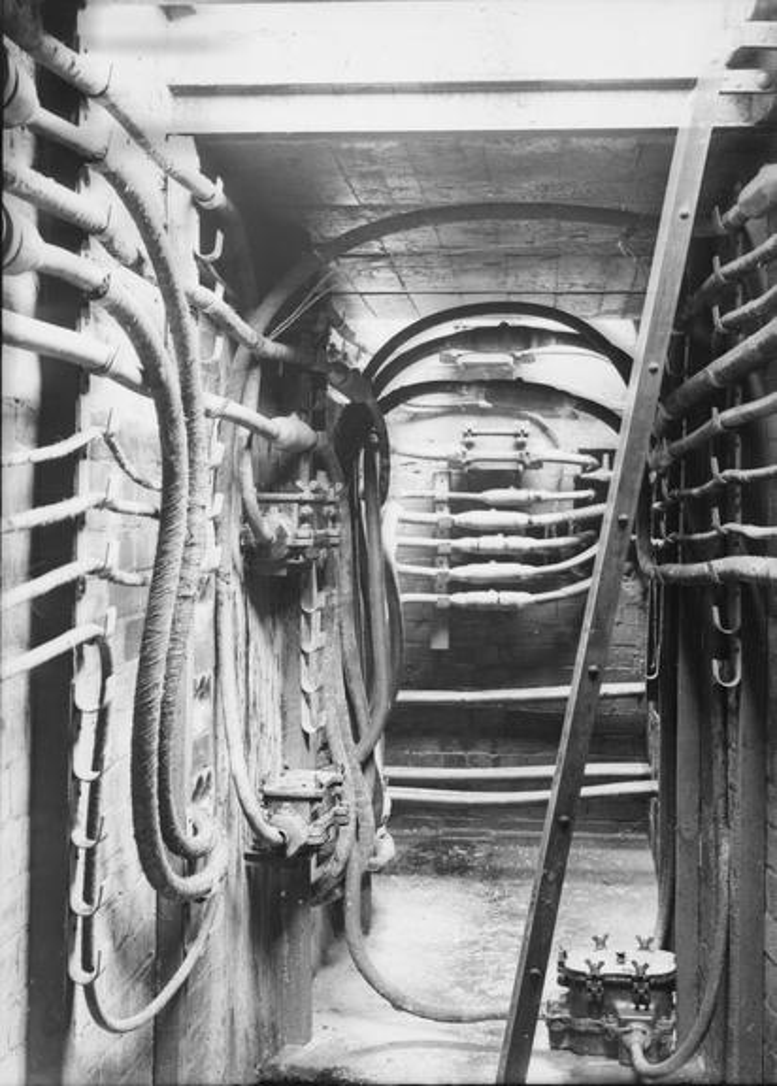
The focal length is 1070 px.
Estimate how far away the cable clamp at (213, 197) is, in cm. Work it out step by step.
Endpoints: (197, 206), (222, 180)
Real size ≈ 8.0 cm
Size in pixels = √((222 − 197)² + (206 − 180)²) = 36 px
Depth = focal length × real size ÷ size in pixels = 1070 × 8.0 ÷ 36 = 237.8 cm
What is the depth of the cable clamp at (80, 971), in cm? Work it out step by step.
Endpoints: (79, 950), (79, 986)
Real size ≈ 6.0 cm
Size in pixels = 986 − 950 = 36 px
Depth = focal length × real size ÷ size in pixels = 1070 × 6.0 ÷ 36 = 178.3 cm
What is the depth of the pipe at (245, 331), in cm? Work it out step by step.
Endpoints: (187, 287), (296, 364)
Real size ≈ 31.3 cm
Size in pixels = √((296 − 187)² + (364 − 287)²) = 133 px
Depth = focal length × real size ÷ size in pixels = 1070 × 31.3 ÷ 133 = 251.8 cm
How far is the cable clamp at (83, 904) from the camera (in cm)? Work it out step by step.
Endpoints: (69, 900), (103, 900)
Real size ≈ 5.5 cm
Size in pixels = 103 − 69 = 34 px
Depth = focal length × real size ÷ size in pixels = 1070 × 5.5 ÷ 34 = 173.1 cm
